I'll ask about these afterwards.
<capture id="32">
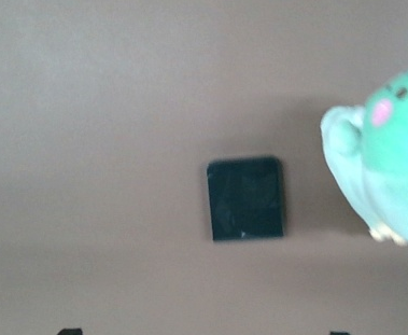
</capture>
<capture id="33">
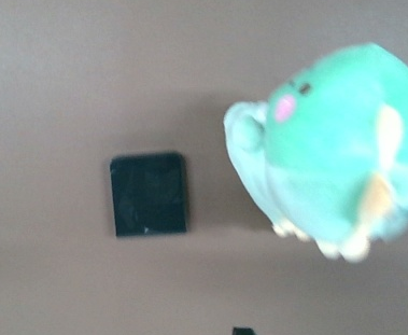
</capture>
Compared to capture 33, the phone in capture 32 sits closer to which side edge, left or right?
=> right
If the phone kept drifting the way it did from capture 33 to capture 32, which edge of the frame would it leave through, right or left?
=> right
